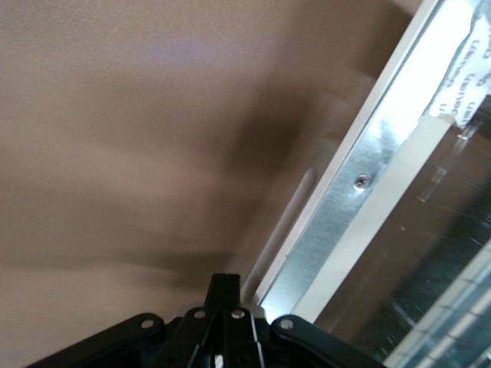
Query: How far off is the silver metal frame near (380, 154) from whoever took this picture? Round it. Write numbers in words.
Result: Five inches
